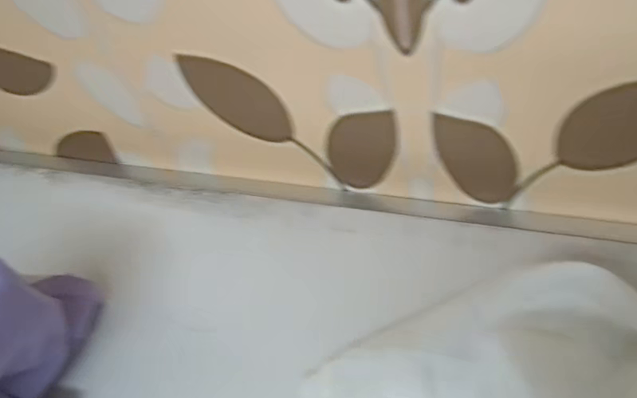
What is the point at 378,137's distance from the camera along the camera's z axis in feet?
1.511

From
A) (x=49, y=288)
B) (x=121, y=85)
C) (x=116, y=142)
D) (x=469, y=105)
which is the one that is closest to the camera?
(x=469, y=105)

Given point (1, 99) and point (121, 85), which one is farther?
point (1, 99)

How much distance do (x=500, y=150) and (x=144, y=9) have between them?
0.295 m

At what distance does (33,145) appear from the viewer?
64.8 cm

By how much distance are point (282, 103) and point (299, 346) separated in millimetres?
191

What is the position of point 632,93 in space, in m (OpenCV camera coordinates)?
(0.223, -0.068, 0.369)

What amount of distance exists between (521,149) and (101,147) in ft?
1.400

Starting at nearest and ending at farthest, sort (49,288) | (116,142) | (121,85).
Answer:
(49,288) < (121,85) < (116,142)

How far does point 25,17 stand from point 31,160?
0.176 meters

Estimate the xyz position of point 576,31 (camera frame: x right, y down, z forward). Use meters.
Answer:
(0.171, -0.100, 0.352)

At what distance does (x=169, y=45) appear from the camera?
475mm

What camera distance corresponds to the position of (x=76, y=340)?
456 millimetres

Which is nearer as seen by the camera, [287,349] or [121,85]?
[287,349]

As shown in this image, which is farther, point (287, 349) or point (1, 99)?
point (1, 99)

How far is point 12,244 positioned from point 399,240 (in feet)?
1.224

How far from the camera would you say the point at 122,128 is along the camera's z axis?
57.3 centimetres

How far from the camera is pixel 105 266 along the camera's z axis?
1.675 ft

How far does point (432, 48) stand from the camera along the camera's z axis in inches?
15.28

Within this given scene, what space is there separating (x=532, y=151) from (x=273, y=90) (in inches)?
8.47

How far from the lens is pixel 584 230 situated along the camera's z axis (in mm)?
437

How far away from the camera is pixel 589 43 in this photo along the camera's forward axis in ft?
1.165

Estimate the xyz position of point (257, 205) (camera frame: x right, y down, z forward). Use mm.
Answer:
(-54, 9, 528)
